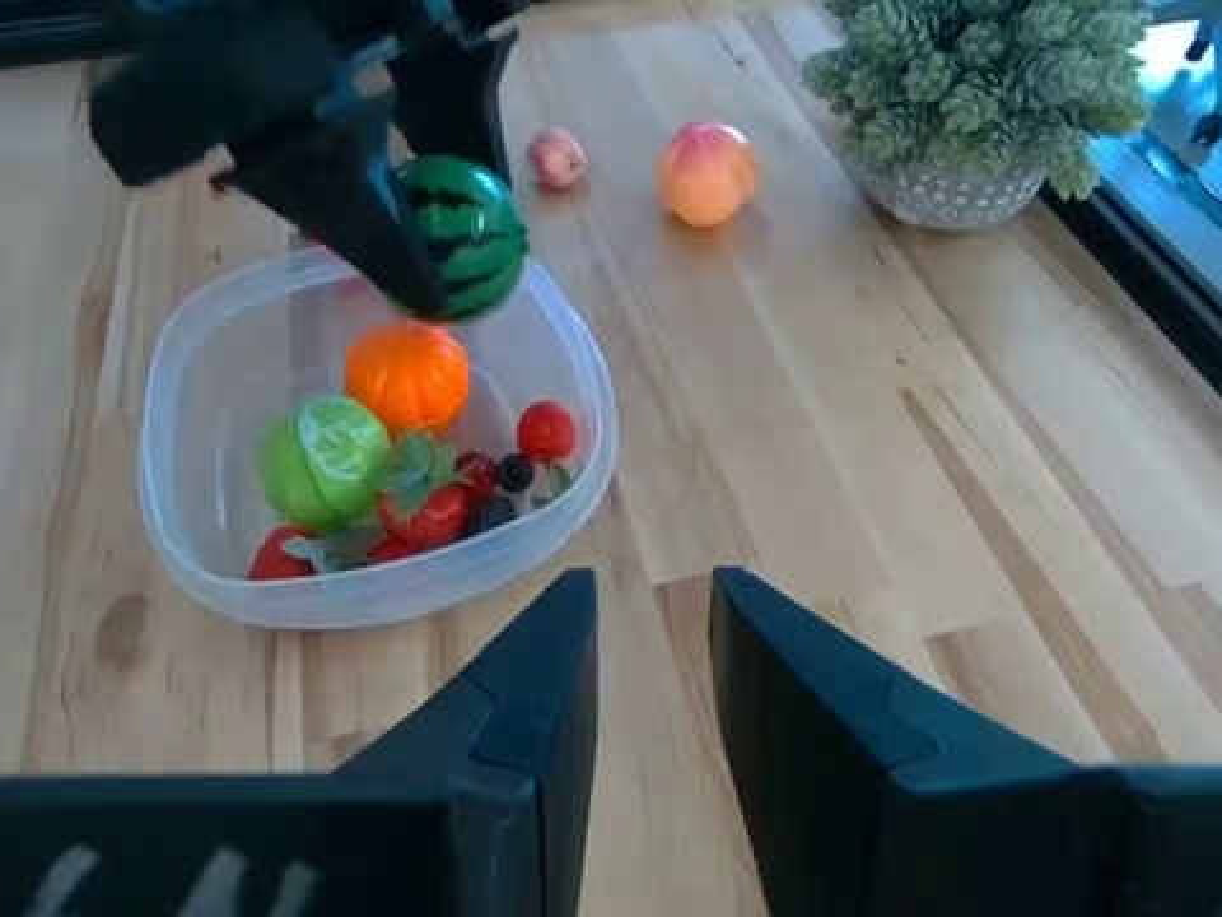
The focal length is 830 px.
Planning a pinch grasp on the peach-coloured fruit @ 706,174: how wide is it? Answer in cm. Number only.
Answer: 5.1
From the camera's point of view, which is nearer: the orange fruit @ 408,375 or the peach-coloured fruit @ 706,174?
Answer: orange fruit
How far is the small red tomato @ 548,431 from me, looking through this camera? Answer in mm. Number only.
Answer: 331
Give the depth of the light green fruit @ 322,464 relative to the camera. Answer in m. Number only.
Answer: 0.292
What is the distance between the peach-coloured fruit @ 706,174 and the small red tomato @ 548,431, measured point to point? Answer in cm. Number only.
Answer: 17.9
